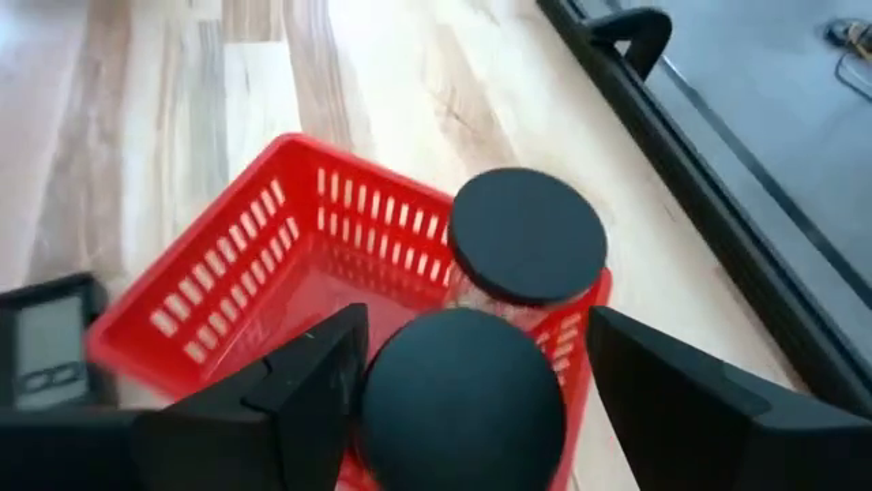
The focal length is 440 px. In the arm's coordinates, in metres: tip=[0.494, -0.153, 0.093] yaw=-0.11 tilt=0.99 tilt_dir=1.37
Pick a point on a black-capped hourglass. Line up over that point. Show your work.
Black-capped hourglass: pixel (525, 239)
Where the gripper would land: (479, 322)
Gap right in the image ≈ 0.014 m
Gap up in the image ≈ 0.026 m
Image right, in the arm's axes = (cos(yaw), sin(yaw)) = (cos(-0.11), sin(-0.11)) = (0.994, -0.110)
Image up, in the arm's axes = (-sin(yaw), cos(yaw)) = (0.110, 0.994)
Move = gap right * image right + gap up * image up = 0.014 * (0.994, -0.110) + 0.026 * (0.110, 0.994) = (0.017, 0.024) m
Goal = tip + move = (0.494, -0.153) + (0.017, 0.024) = (0.511, -0.129) m
Length of the move = sqrt(0.017^2 + 0.024^2) = 0.029 m
Lined up already (within 0.02 m)? 0.029 >= 0.02, so no
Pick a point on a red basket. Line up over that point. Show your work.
Red basket: pixel (218, 293)
Where the gripper would land: (479, 322)
Gap right in the image ≈ -0.092 m
Gap up in the image ≈ 0.041 m
Image right, in the arm's axes = (cos(yaw), sin(yaw)) = (cos(-0.11), sin(-0.11)) = (0.994, -0.110)
Image up, in the arm's axes = (-sin(yaw), cos(yaw)) = (0.110, 0.994)
Move = gap right * image right + gap up * image up = -0.092 * (0.994, -0.110) + 0.041 * (0.110, 0.994) = (-0.087, 0.051) m
Goal = tip + move = (0.494, -0.153) + (-0.087, 0.051) = (0.407, -0.102) m
Length of the move = sqrt((-0.087)^2 + 0.051^2) = 0.101 m
Lined up already (within 0.02 m)? 0.101 >= 0.02, so no
